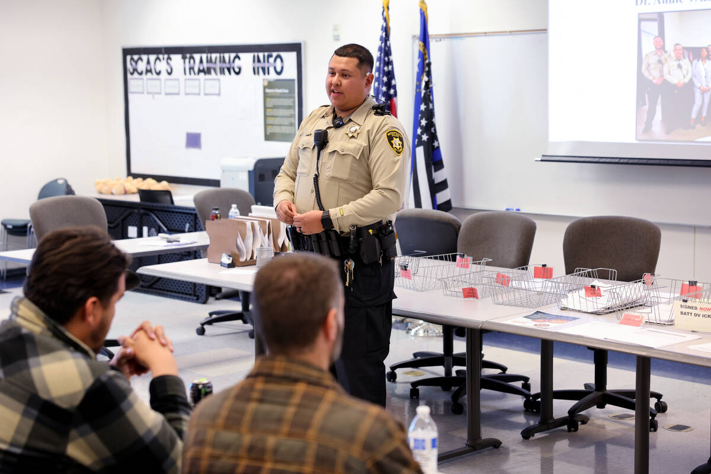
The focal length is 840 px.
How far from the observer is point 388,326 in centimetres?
344

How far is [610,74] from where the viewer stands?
536 cm

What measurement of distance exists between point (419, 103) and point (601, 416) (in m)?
2.78

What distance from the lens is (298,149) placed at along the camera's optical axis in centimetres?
368

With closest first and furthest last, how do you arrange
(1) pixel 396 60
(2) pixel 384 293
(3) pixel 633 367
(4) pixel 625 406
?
(2) pixel 384 293 < (4) pixel 625 406 < (3) pixel 633 367 < (1) pixel 396 60

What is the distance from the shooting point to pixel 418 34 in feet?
20.5

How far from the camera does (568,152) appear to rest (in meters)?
5.55

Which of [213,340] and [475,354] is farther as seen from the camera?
[213,340]

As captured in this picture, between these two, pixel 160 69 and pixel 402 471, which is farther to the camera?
pixel 160 69

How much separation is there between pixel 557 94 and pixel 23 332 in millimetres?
4566

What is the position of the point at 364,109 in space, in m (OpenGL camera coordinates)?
(0.04, 0.52, -3.46)

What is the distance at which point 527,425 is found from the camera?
4.10 meters

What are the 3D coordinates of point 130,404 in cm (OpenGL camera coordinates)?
(-42, -31, -156)

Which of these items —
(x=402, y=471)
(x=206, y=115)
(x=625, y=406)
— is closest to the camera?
(x=402, y=471)

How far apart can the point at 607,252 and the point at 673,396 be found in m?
0.91

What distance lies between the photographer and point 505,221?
15.1 feet

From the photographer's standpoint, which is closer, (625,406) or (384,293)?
(384,293)

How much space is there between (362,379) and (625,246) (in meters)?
1.66

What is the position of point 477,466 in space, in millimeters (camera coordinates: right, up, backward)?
(518, -973, -3568)

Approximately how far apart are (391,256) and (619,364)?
240 centimetres

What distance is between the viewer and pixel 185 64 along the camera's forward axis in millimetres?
7906

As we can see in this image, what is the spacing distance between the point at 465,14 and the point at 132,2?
3795 mm

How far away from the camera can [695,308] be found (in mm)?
2990
